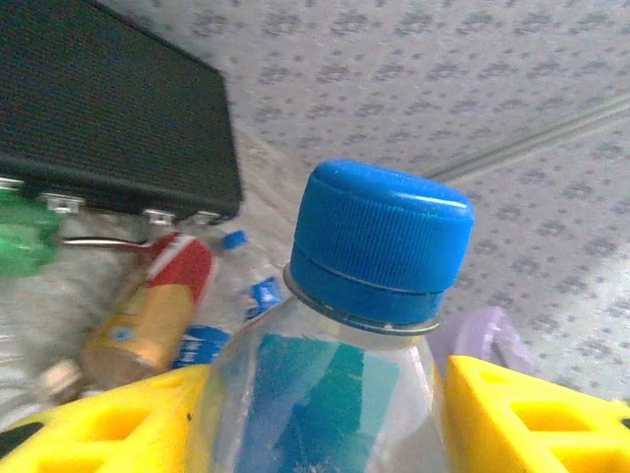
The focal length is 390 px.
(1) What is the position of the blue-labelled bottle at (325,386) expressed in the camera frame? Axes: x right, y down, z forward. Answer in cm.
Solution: (0.1, 2.3, 6.0)
